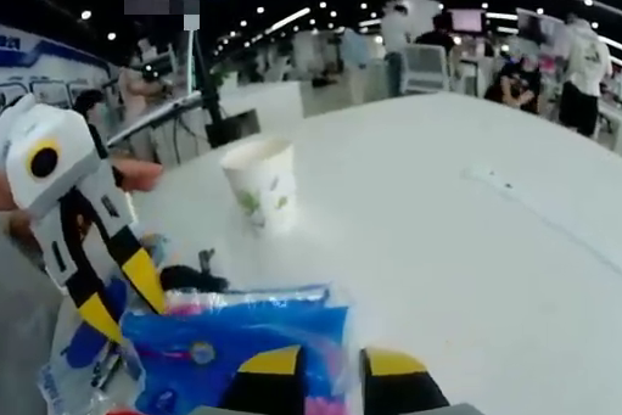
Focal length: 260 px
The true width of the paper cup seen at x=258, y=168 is fifty-six millimetres.
